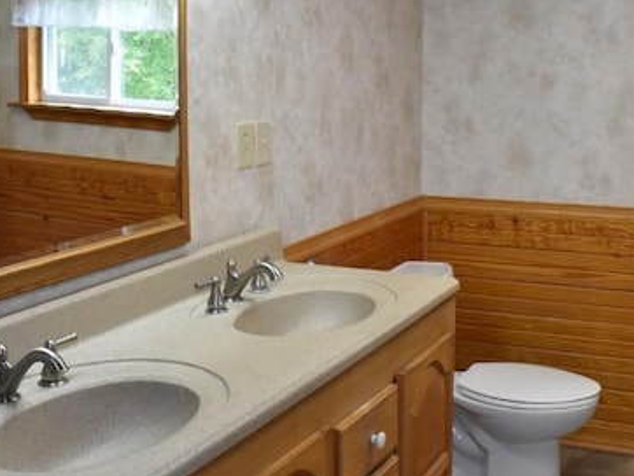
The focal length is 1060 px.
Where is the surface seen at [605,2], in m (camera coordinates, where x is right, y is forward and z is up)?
(0.97, 3.53, 0.79)

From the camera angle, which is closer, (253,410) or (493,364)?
(253,410)

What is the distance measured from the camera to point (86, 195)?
2.17 m

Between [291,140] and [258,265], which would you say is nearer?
[258,265]

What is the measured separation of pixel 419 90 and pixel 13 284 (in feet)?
7.17

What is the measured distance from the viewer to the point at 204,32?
8.26ft

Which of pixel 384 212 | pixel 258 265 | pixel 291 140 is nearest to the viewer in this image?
pixel 258 265

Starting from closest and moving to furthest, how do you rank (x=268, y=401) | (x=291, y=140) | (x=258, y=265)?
1. (x=268, y=401)
2. (x=258, y=265)
3. (x=291, y=140)

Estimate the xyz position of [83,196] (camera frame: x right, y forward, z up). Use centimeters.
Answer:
(-47, 216, 8)

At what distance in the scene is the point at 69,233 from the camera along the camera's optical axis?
83.4 inches

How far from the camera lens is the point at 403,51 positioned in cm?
366

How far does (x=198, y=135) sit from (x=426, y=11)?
154 centimetres

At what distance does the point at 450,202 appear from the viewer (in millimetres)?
3871

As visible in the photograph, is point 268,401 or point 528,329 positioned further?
point 528,329

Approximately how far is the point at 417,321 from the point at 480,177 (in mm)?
1550

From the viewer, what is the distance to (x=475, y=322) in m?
3.87

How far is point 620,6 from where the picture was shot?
11.5 ft

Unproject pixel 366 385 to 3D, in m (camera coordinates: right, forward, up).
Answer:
(0.10, 2.13, -0.30)

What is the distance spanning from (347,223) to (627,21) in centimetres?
118

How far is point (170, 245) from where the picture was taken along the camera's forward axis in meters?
2.42

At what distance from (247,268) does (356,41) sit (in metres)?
0.97

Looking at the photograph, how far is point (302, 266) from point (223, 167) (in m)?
0.33

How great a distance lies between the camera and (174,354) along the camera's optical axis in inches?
78.9
